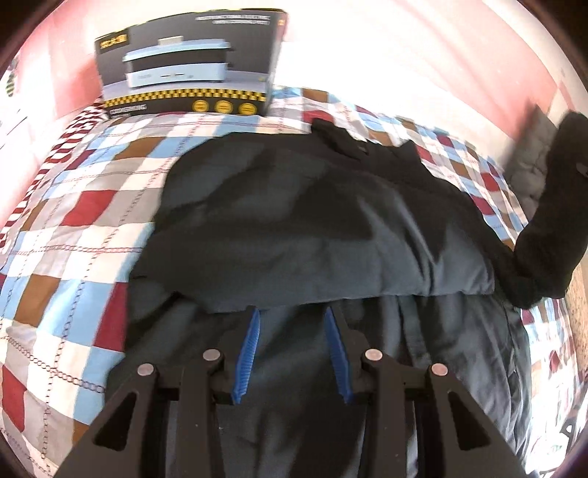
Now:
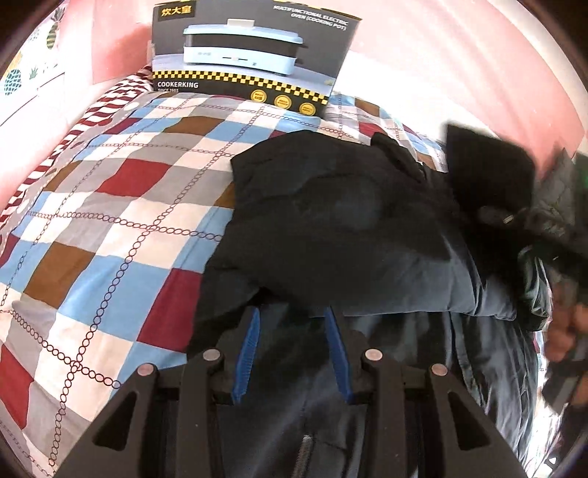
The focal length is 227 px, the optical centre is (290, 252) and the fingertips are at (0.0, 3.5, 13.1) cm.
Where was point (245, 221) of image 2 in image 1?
[160, 232]
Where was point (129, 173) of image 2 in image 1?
[84, 204]
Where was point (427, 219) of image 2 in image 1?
[351, 199]
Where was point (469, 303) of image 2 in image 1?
[414, 282]
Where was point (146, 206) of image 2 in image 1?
[97, 232]
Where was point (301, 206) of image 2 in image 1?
[208, 209]
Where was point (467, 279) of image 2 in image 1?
[407, 256]
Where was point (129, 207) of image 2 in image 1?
[84, 235]
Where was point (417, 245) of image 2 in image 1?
[325, 228]
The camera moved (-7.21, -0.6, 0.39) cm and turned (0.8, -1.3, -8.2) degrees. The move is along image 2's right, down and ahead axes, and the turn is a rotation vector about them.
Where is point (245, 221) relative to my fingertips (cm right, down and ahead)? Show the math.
In image 1: (160, 232)
Lens distortion: too large to triangulate
Estimated depth: about 16.4 cm
Right of the camera = (x - centre x) * depth / focal length = (245 - 290) * 16.4 / 227 = -3.3 cm
Down from the camera = (y - centre y) * depth / focal length = (221 - 252) * 16.4 / 227 = -2.2 cm
From the fingertips = (right, down, depth) - fingertips = (-3.3, -2.2, 16.4) - (0.0, 3.5, 13.1) = (-3.3, -5.7, 3.3) cm
Between the fingers? no
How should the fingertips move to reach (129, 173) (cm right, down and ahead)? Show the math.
In image 1: (84, 204)
Lens distortion: too large to triangulate
Estimated depth: about 21.8 cm
Right of the camera: about -20.2 cm
Down from the camera: about -9.9 cm
From the fingertips = (right, down, depth) - fingertips = (-20.2, -9.9, 21.8) - (0.0, 3.5, 13.1) = (-20.2, -13.4, 8.7) cm
Between the fingers? no
